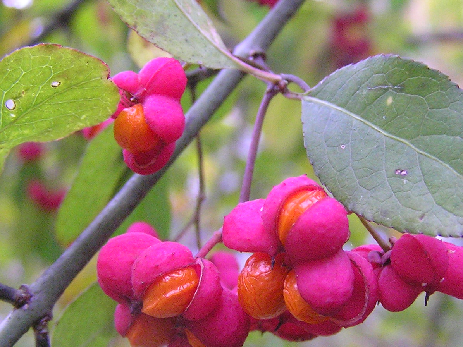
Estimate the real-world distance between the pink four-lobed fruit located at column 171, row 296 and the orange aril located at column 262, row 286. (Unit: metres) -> 0.011 m
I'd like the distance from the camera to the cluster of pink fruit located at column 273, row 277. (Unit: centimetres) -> 11.6 cm
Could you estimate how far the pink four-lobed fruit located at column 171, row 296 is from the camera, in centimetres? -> 11.7 cm
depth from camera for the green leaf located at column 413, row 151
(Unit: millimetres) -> 111 mm
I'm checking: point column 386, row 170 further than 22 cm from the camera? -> no
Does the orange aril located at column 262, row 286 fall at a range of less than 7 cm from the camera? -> no
